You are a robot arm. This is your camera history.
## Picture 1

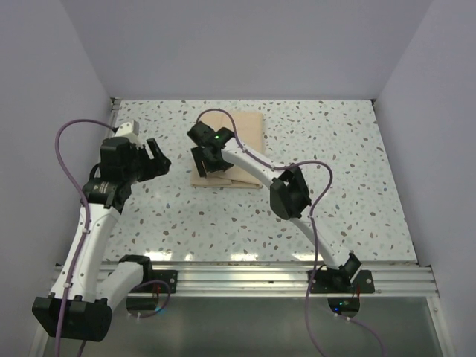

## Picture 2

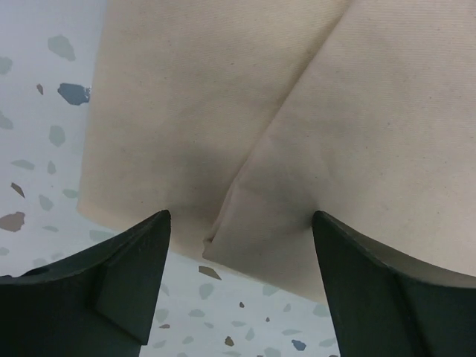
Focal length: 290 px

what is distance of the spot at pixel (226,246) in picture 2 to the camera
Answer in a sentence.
The distance between the camera and the spot at pixel (226,246) in picture 2 comes out to 6.5 in.
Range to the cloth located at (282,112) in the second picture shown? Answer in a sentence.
The distance between the camera and the cloth located at (282,112) in the second picture shown comes out to 5.0 in.
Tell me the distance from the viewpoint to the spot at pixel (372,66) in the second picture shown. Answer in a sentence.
The range from the camera to the spot at pixel (372,66) in the second picture shown is 4.4 in.
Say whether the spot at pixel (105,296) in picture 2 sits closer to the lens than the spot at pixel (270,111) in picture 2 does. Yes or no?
Yes
